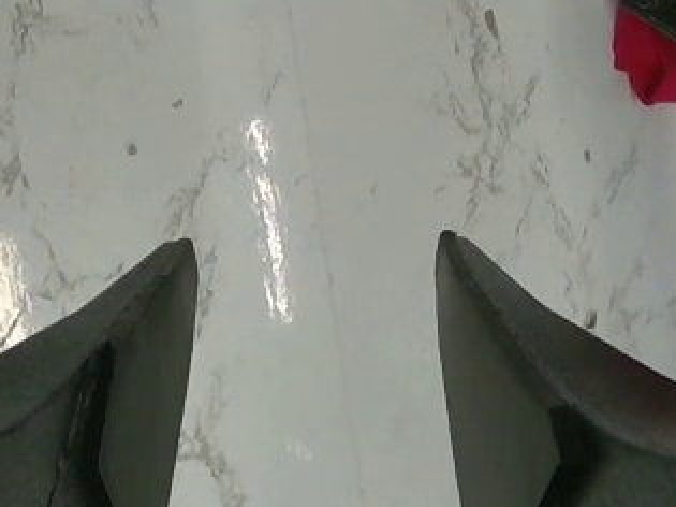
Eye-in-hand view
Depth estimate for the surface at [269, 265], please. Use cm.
31.0 cm
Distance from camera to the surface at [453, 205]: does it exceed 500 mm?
Nope
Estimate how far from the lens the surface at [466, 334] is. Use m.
0.124 m
